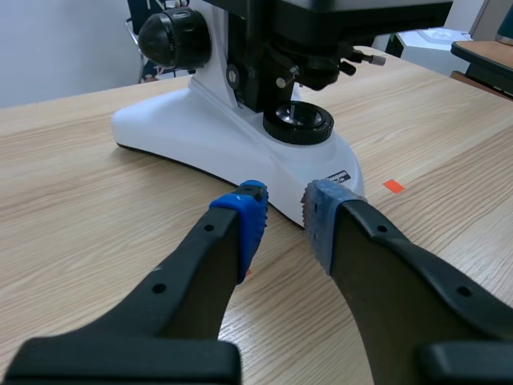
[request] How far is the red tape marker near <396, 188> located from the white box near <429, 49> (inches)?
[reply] 62.2 inches
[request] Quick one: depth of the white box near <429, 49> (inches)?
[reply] 61.8 inches
